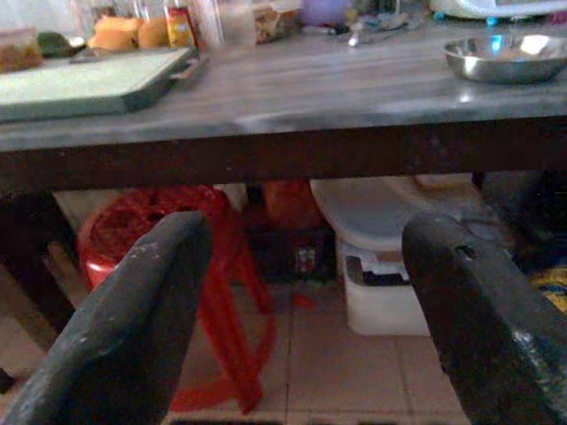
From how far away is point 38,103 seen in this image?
41.5 centimetres

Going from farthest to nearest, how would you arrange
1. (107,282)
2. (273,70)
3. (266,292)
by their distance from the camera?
1. (266,292)
2. (273,70)
3. (107,282)

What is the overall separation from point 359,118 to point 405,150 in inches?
2.35

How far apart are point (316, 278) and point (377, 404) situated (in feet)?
1.19

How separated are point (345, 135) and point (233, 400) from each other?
0.69 m

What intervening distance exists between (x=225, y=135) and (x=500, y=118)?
0.27 metres

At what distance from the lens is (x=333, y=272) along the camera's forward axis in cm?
103.3

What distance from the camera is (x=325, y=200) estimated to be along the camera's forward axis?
3.051 ft

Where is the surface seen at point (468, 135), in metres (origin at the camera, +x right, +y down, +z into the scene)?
(0.181, -0.078, 0.355)

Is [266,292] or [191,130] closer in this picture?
[191,130]

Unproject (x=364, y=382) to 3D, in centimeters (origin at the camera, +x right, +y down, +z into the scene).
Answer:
(19.2, 40.6, 86.7)

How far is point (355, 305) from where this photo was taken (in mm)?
841

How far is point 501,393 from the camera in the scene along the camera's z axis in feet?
0.20

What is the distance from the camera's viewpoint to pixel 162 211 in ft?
2.06

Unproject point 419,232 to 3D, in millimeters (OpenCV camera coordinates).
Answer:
(35, 5, 95)

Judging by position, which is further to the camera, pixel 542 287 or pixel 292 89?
pixel 542 287

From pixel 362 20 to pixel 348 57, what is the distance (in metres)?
0.23

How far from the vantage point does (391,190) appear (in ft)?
3.19

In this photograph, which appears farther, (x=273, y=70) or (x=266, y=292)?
(x=266, y=292)

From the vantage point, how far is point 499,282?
0.07 metres

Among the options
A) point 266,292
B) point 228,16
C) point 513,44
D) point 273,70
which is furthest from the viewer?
point 266,292

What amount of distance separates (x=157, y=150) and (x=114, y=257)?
27.7 centimetres

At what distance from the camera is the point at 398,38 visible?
2.066 feet
